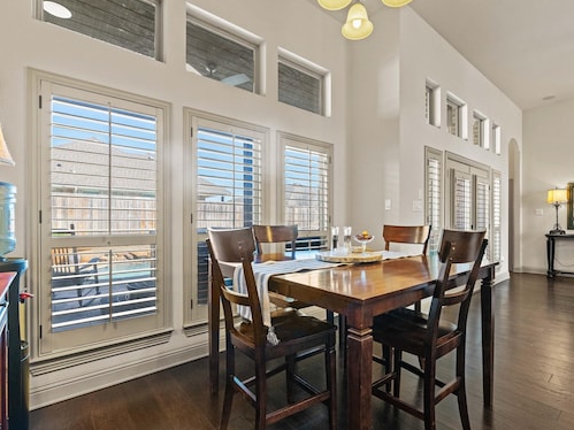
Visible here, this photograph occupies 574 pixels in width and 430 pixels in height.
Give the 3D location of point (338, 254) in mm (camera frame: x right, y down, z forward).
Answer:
(347, 262, 2076)

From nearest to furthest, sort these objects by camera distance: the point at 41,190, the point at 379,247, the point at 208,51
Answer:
the point at 41,190 < the point at 208,51 < the point at 379,247

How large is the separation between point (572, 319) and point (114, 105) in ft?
16.1

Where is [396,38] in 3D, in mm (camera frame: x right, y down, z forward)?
(1214, -1939, 3492)

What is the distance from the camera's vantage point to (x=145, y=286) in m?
2.47

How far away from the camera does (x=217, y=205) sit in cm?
282

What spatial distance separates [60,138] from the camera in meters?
2.15

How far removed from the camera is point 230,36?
3078 millimetres

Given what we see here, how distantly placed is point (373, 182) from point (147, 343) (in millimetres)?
2745

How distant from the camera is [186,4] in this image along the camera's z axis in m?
2.69

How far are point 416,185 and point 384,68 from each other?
1389 mm

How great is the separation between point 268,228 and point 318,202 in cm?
119

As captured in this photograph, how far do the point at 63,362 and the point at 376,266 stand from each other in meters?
2.06

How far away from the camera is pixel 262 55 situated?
3196 mm

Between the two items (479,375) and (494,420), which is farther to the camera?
(479,375)

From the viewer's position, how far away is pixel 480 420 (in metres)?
1.70

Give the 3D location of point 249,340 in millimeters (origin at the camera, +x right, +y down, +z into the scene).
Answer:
(-174, 599, 1528)

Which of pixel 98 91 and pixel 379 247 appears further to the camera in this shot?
pixel 379 247

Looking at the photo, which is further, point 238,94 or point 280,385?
point 238,94

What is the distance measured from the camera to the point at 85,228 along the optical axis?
2229mm

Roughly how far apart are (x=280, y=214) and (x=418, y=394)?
195 cm

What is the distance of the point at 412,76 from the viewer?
365 centimetres

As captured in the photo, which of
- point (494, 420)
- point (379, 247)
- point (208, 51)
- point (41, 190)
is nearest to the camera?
point (494, 420)
